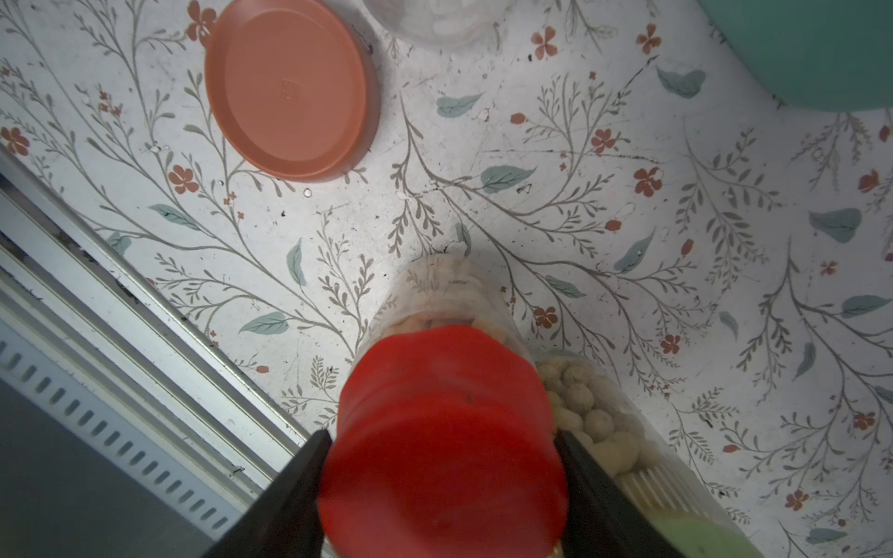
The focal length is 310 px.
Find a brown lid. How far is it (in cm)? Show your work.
Position in the image: (290, 90)
Opposite edges: (206, 91), (379, 91)
Size in pixels = 379 - 206 = 173 px
Physical size: about 8.4 cm
Distance from the camera = focal length * physical size / size in pixels = 310 * 8.4 / 173 = 15.1 cm
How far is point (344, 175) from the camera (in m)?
0.18
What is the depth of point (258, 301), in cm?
20.4
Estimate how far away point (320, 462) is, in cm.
7.1
